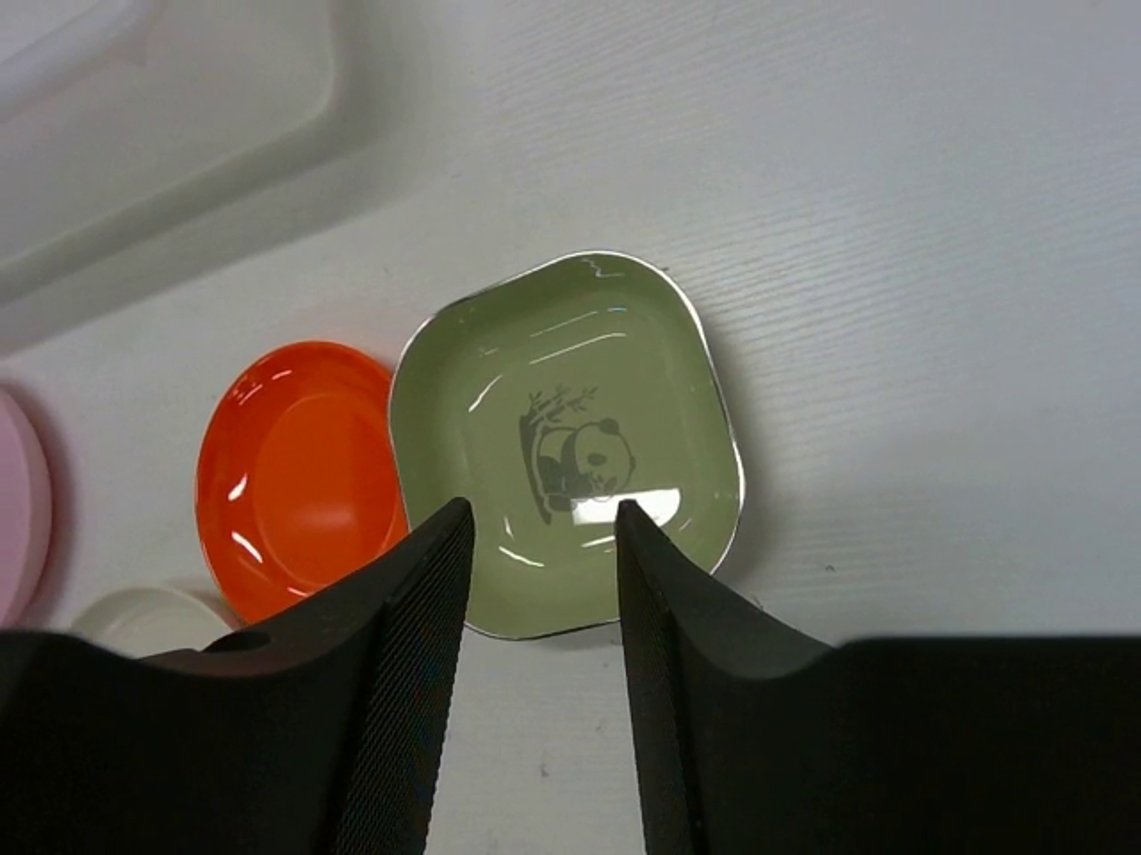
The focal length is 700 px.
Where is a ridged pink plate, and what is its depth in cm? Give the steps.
Position in the image: (25, 488)
Endpoints: (25, 417), (25, 604)
Apparent size = 604 - 417 = 187 px
Real size ~ 12.0 cm
Depth = focal length * real size / apparent size = 700 * 12.0 / 187 = 44.9 cm
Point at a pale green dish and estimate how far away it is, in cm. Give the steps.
Position in the image: (557, 396)
Endpoints: (513, 280), (613, 618)
Apparent size = sqrt((613 - 513)**2 + (618 - 280)**2) = 352 px
Real size ~ 14.3 cm
Depth = focal length * real size / apparent size = 700 * 14.3 / 352 = 28.4 cm
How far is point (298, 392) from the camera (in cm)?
36.3
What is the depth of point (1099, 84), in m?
0.238
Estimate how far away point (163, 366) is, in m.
0.412
